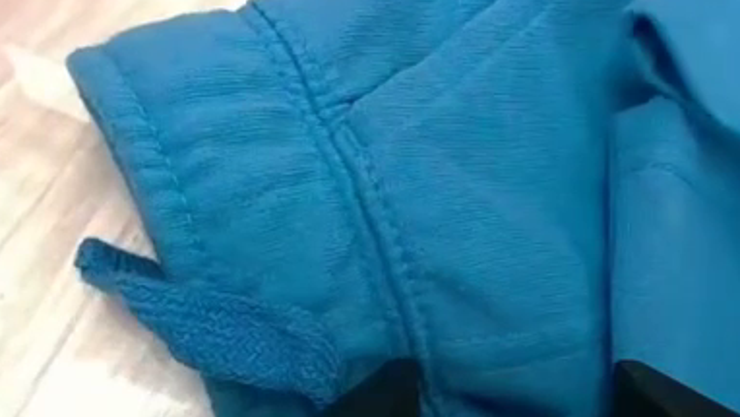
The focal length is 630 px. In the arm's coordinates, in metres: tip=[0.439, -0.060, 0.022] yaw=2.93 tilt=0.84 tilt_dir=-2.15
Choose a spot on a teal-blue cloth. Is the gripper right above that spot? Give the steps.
Teal-blue cloth: at (531, 154)
Going straight down, the gripper lands at: (504, 396)
Gap right in the image ≈ 0.005 m
Gap up in the image ≈ 0.050 m
Image right, in the arm's axes = (cos(yaw), sin(yaw)) = (cos(2.93), sin(2.93)) = (-0.978, 0.210)
Image up, in the arm's axes = (-sin(yaw), cos(yaw)) = (-0.210, -0.978)
Move = gap right × image right + gap up × image up = 0.005 × (-0.978, 0.210) + 0.050 × (-0.210, -0.978) = (-0.015, -0.048) m
Target = tip + move = (0.439, -0.060) + (-0.015, -0.048) = (0.424, -0.108) m
Length of the move = √((-0.015)² + (-0.048)²) = 0.050 m
Lined up (within 0.02 m)? 0.050 ≥ 0.02, so no
